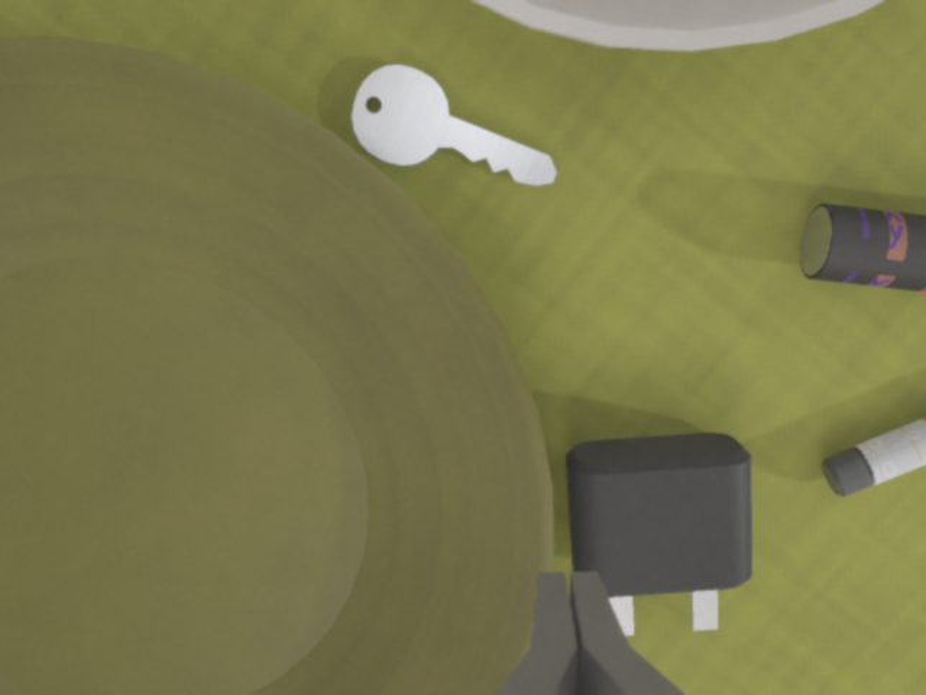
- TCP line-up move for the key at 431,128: left: 2.8 centimetres and up: 8.5 centimetres
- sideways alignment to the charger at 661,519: right: 2.7 centimetres
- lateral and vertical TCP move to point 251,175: left: 6.8 centimetres and up: 7.4 centimetres
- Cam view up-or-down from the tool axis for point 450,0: up
